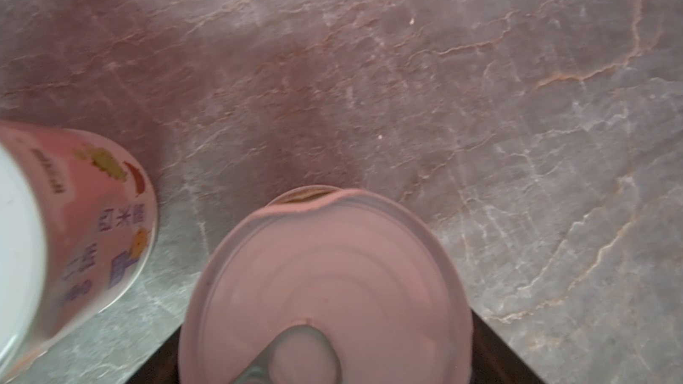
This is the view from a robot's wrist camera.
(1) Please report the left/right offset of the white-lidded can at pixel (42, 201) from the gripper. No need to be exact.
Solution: 7 cm to the left, roughly.
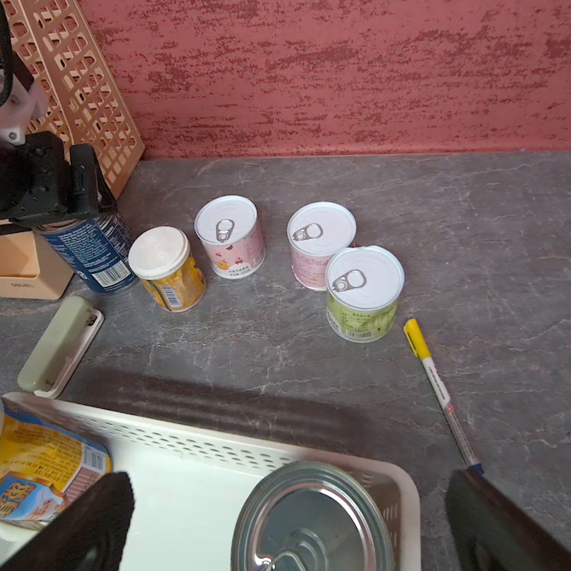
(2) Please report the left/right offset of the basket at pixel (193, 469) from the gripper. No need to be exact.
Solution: 8 cm to the left, roughly.
